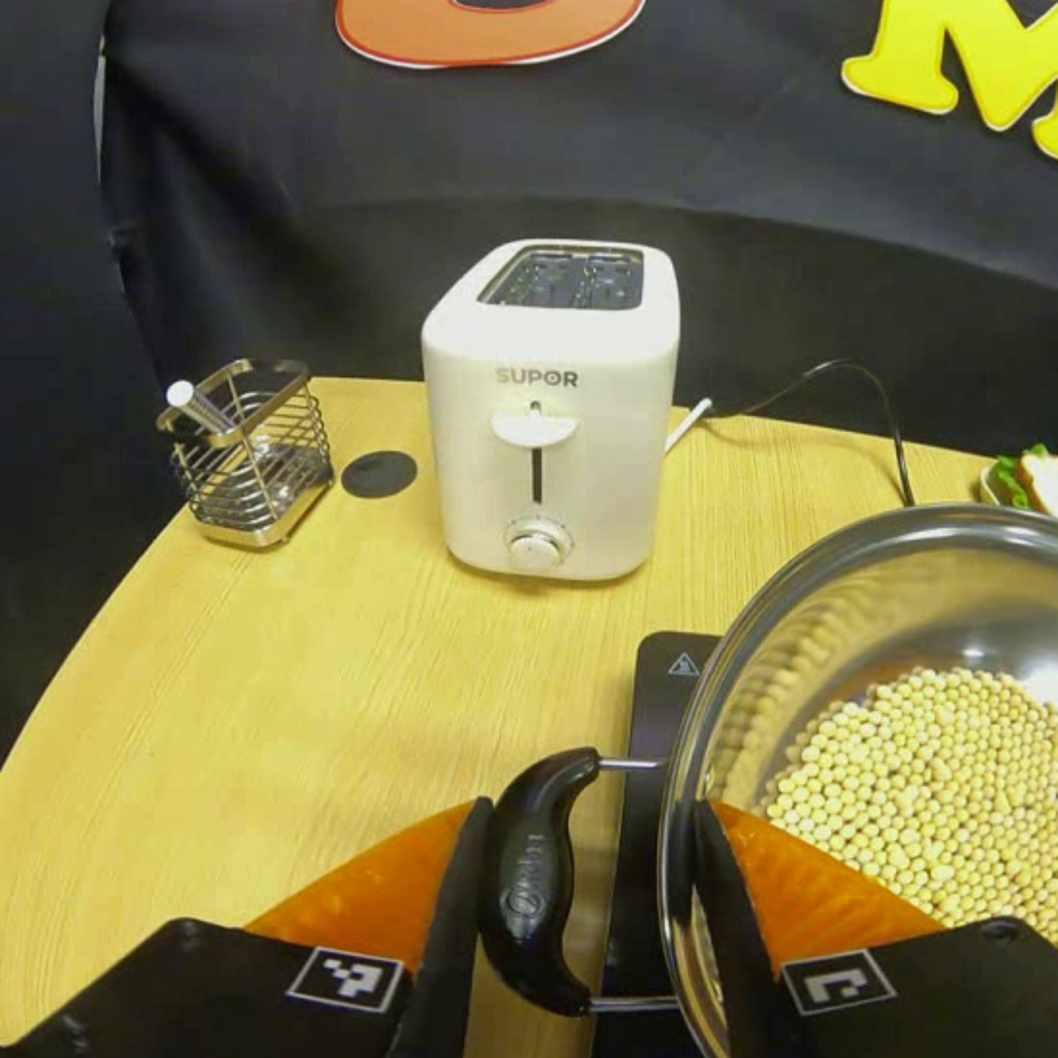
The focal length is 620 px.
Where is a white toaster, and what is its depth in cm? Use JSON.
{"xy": [550, 407], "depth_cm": 25.1}
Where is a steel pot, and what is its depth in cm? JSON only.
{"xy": [925, 590], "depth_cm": 21.4}
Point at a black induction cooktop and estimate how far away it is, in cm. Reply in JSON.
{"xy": [646, 735], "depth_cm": 22.5}
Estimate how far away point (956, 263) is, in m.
0.44
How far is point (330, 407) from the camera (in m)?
0.47
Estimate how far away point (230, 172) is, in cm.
37.6
